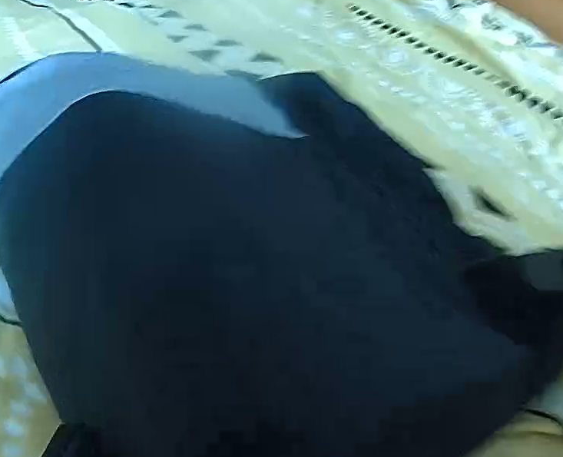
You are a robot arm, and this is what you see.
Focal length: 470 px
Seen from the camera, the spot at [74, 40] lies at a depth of 20 inches.
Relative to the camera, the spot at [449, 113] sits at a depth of 21 inches.
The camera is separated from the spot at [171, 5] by 28 inches.
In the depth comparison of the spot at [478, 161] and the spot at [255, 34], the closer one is the spot at [478, 161].
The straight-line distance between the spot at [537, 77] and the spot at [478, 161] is 13 inches.
